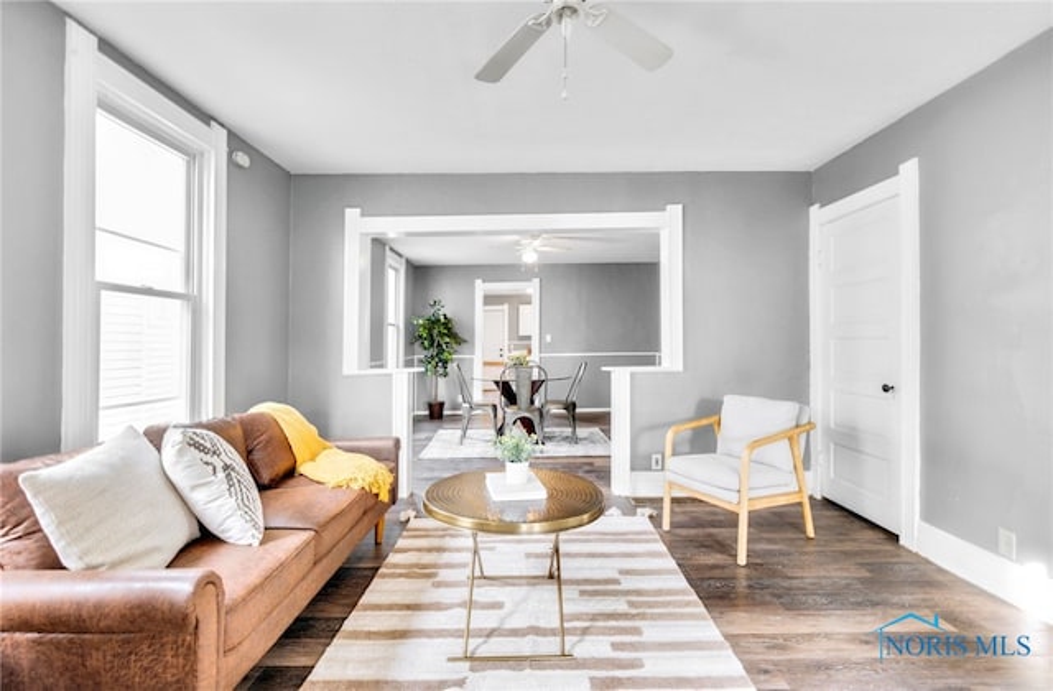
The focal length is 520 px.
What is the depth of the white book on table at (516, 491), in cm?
229.0
